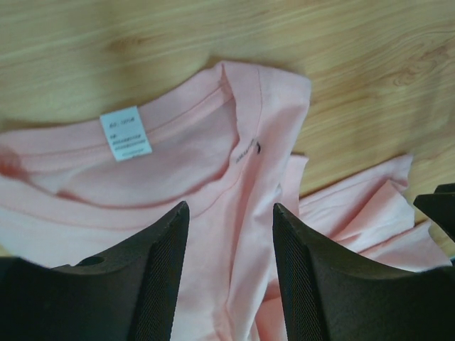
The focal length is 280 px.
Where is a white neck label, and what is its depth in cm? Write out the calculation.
Pixel: (126, 132)
Edges: (118, 111), (133, 157)
Size in pixels = √((133 − 118)² + (157 − 111)²) = 48 px
True size ≈ 3.4 cm
Depth = focal length × true size / size in pixels = 280 × 3.4 / 48 = 19.8 cm
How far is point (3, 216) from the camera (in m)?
0.19
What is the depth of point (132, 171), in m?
0.21
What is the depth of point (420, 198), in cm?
25.7
